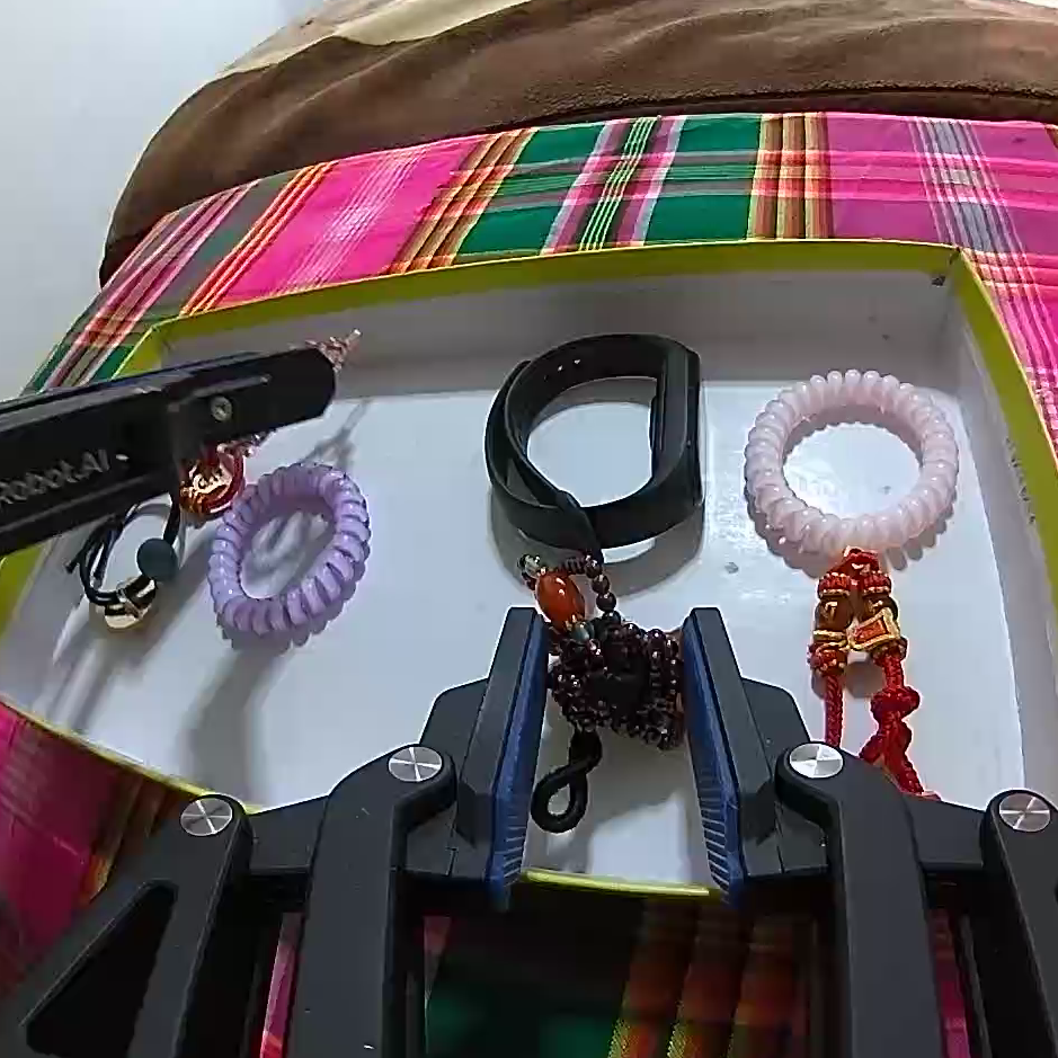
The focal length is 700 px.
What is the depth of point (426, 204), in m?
0.30
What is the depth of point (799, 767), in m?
0.08
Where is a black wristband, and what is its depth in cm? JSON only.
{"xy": [545, 512], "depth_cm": 15.1}
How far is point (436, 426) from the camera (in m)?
0.20
